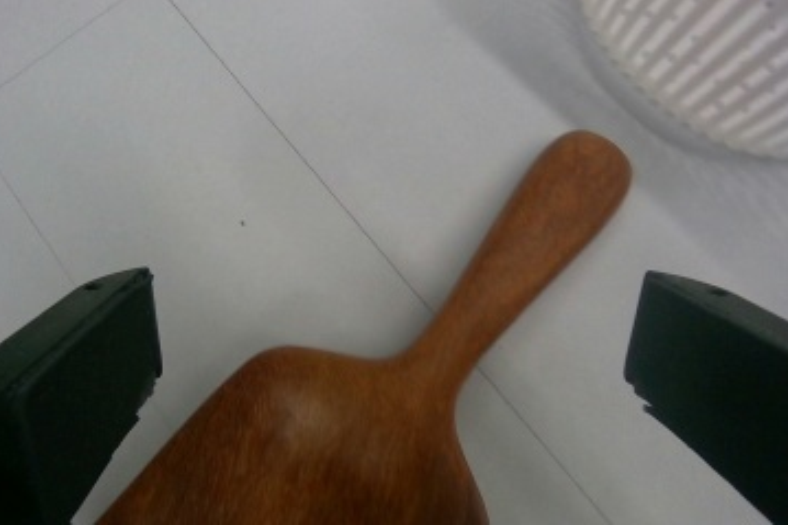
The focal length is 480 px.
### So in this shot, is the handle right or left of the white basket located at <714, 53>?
Left.

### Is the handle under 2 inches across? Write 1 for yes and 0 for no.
1

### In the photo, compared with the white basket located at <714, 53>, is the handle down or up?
Down.

